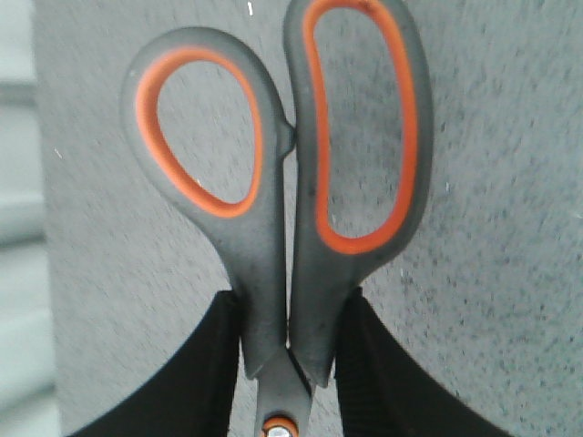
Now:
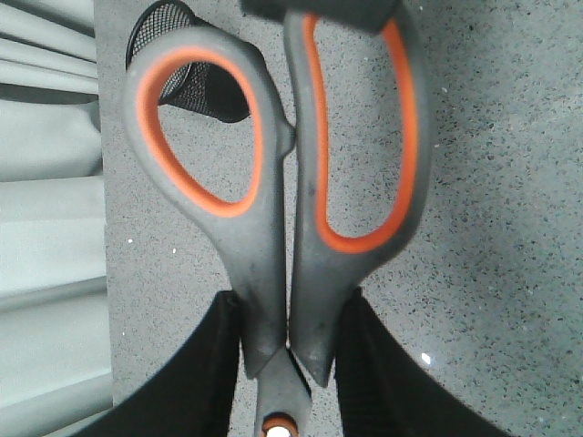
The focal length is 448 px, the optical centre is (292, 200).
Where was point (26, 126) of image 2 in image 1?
out of view
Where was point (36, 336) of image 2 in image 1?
out of view
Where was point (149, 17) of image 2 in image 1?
out of view
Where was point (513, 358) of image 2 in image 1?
[562, 189]
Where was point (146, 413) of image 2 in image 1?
on the gripper
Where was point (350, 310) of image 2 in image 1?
on the gripper
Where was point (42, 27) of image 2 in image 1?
out of view
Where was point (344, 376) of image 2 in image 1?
on the gripper
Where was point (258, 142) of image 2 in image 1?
moved
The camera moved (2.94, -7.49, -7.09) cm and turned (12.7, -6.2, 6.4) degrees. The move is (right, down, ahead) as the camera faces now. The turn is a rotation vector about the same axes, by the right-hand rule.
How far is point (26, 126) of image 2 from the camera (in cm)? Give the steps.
Same point in image 1: out of view, so can't triangulate
Depth by eye ≈ 52.8 cm
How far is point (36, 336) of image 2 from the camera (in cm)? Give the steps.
Same point in image 1: out of view, so can't triangulate
Depth by eye ≈ 47.8 cm
